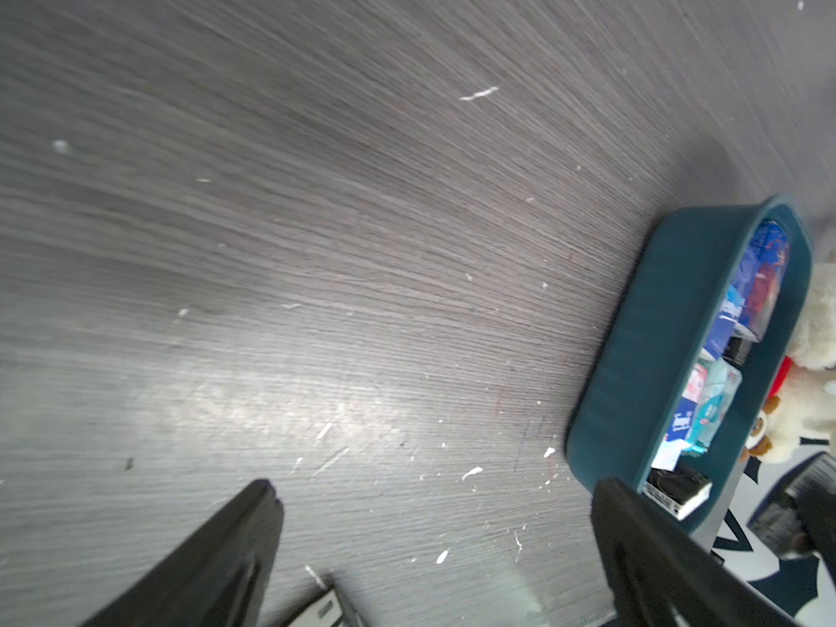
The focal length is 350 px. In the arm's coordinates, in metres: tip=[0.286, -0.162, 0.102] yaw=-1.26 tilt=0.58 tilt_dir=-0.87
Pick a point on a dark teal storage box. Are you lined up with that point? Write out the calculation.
Dark teal storage box: at (697, 244)
Where the gripper would land: (333, 372)
Offset right in the picture ≈ 0.229 m
Offset up in the picture ≈ 0.047 m
Picture right, in the arm's axes = (cos(yaw), sin(yaw)) = (cos(-1.26), sin(-1.26)) = (0.306, -0.952)
Picture up, in the arm's axes = (-sin(yaw), cos(yaw)) = (0.952, 0.306)
Move = offset right × picture right + offset up × picture up = 0.229 × (0.306, -0.952) + 0.047 × (0.952, 0.306) = (0.115, -0.204) m
Target = tip + move = (0.286, -0.162) + (0.115, -0.204) = (0.401, -0.366) m
Distance to move = √(0.115² + (-0.204)²) = 0.234 m
Lined up (within 0.02 m)? 0.234 ≥ 0.02, so no
